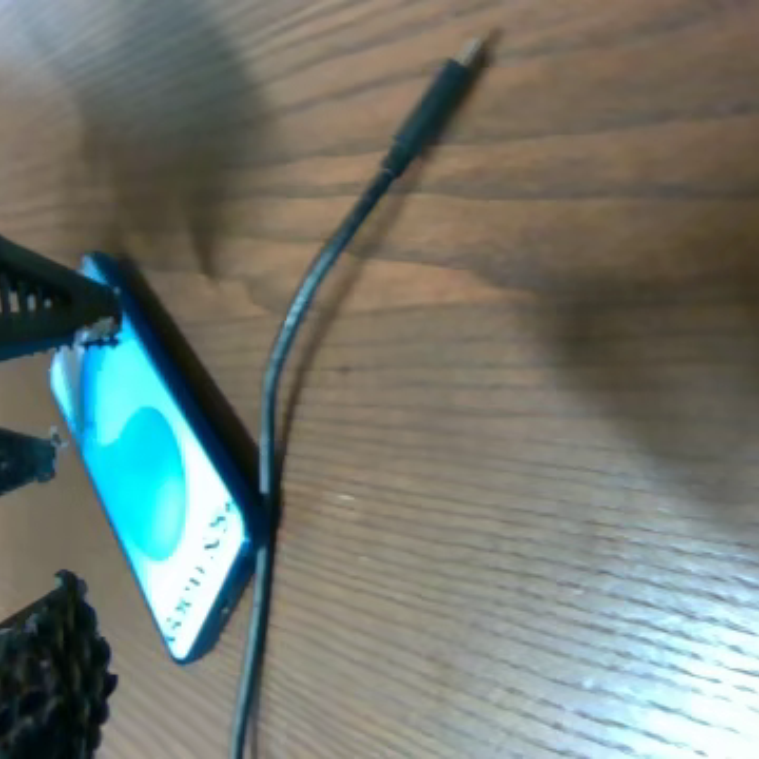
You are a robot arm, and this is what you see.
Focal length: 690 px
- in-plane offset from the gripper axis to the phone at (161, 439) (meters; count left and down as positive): 0.089, 0.047
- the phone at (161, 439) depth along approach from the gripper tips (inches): 5.3
